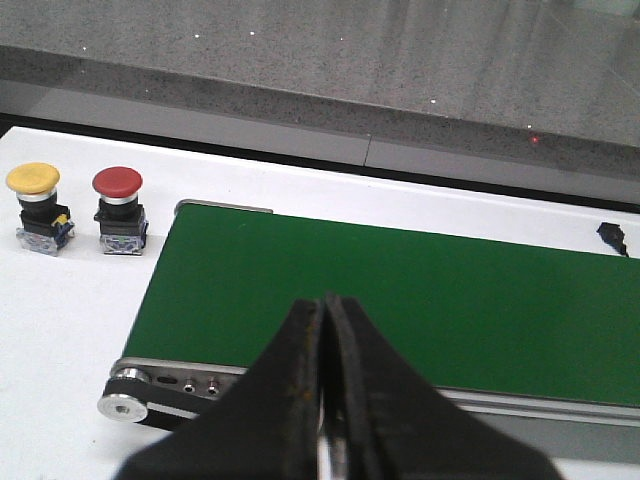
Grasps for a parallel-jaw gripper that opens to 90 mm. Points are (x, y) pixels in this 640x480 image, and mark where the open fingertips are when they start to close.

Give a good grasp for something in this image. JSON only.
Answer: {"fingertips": [[83, 211], [158, 202]]}

